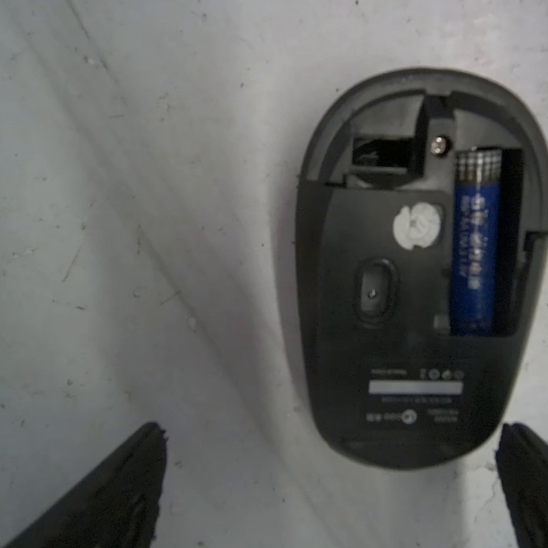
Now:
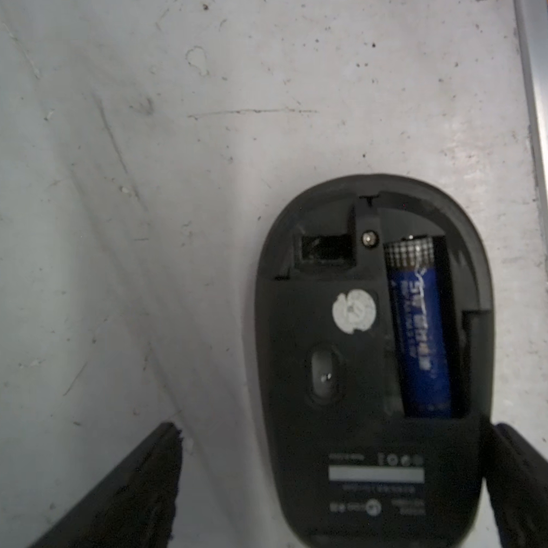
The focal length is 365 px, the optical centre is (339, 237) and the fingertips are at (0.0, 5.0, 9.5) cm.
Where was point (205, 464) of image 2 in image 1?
[210, 341]
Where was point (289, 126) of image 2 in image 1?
out of view
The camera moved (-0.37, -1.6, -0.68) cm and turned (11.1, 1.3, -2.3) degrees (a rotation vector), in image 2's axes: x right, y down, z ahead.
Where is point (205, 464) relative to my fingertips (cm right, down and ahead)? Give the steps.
Match in image 1: (210, 341)
Lens distortion: small, but non-square pixels can throw off triangulation
Estimated depth ≈ 11.6 cm
Right of the camera ≈ -4.2 cm
Down from the camera ≈ 6.8 cm
Offset = (right, down, depth) − fingertips = (-4.2, 6.8, 11.6) − (0.0, 5.0, 9.5) = (-4.2, 1.8, 2.1) cm
Between the fingers? no
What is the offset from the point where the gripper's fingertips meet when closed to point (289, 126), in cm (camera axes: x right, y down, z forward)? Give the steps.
Match in image 1: out of view, so can't triangulate
Estimated depth ≈ 12.4 cm
Right of the camera ≈ -1.7 cm
Down from the camera ≈ -3.5 cm
Offset = (right, down, depth) − fingertips = (-1.7, -3.5, 12.4) − (0.0, 5.0, 9.5) = (-1.7, -8.5, 2.9) cm
Between the fingers? no
